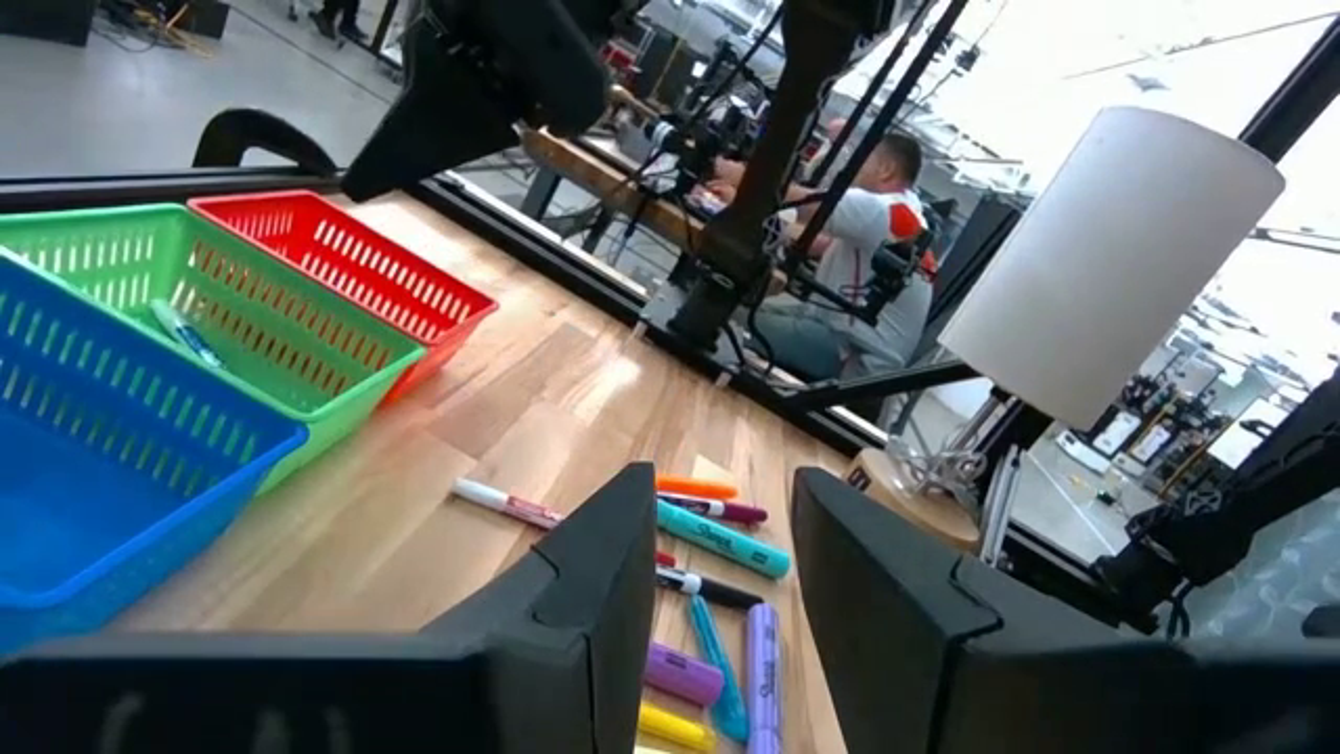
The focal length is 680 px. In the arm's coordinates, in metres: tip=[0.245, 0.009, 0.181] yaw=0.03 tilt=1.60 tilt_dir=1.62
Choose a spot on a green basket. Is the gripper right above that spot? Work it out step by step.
Green basket: pixel (315, 357)
Where the gripper would land: below the image
Gap right in the image ≈ -0.156 m
Gap up in the image ≈ 0.256 m
Image right, in the arm's axes = (cos(yaw), sin(yaw)) = (cos(0.03), sin(0.03)) = (1.000, 0.030)
Image up, in the arm's axes = (-sin(yaw), cos(yaw)) = (-0.030, 1.000)
Move = gap right × image right + gap up × image up = -0.156 × (1.000, 0.030) + 0.256 × (-0.030, 1.000) = (-0.164, 0.251) m
Target = tip + move = (0.245, 0.009) + (-0.164, 0.251) = (0.081, 0.260) m
Length of the move = √((-0.164)² + 0.251²) = 0.300 m
Lined up (within 0.02 m)? 0.300 ≥ 0.02, so no
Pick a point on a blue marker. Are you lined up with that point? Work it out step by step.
Blue marker: pixel (727, 711)
Where the gripper would land: below the image
Gap right in the image ≈ 0.113 m
Gap up in the image ≈ 0.165 m
Image right, in the arm's axes = (cos(yaw), sin(yaw)) = (cos(0.03), sin(0.03)) = (1.000, 0.030)
Image up, in the arm's axes = (-sin(yaw), cos(yaw)) = (-0.030, 1.000)
Move = gap right × image right + gap up × image up = 0.113 × (1.000, 0.030) + 0.165 × (-0.030, 1.000) = (0.108, 0.168) m
Target = tip + move = (0.245, 0.009) + (0.108, 0.168) = (0.353, 0.177) m
Length of the move = √(0.108² + 0.168²) = 0.200 m
Lined up (within 0.02 m)? 0.200 ≥ 0.02, so no
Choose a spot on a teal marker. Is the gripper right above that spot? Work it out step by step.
Teal marker: pixel (685, 524)
Where the gripper would land: below the image
Gap right in the image ≈ 0.083 m
Gap up in the image ≈ 0.299 m
Image right, in the arm's axes = (cos(yaw), sin(yaw)) = (cos(0.03), sin(0.03)) = (1.000, 0.030)
Image up, in the arm's axes = (-sin(yaw), cos(yaw)) = (-0.030, 1.000)
Move = gap right × image right + gap up × image up = 0.083 × (1.000, 0.030) + 0.299 × (-0.030, 1.000) = (0.074, 0.301) m
Target = tip + move = (0.245, 0.009) + (0.074, 0.301) = (0.319, 0.310) m
Length of the move = √(0.074² + 0.301²) = 0.310 m
Lined up (within 0.02 m)? 0.310 ≥ 0.02, so no
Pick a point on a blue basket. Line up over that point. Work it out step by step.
Blue basket: pixel (141, 449)
Where the gripper would land: below the image
Gap right in the image ≈ -0.166 m
Gap up in the image ≈ 0.147 m
Image right, in the arm's axes = (cos(yaw), sin(yaw)) = (cos(0.03), sin(0.03)) = (1.000, 0.030)
Image up, in the arm's axes = (-sin(yaw), cos(yaw)) = (-0.030, 1.000)
Move = gap right × image right + gap up × image up = -0.166 × (1.000, 0.030) + 0.147 × (-0.030, 1.000) = (-0.170, 0.142) m
Target = tip + move = (0.245, 0.009) + (-0.170, 0.142) = (0.075, 0.151) m
Length of the move = √((-0.170)² + 0.142²) = 0.222 m
Lined up already (within 0.02 m)? 0.222 ≥ 0.02, so no
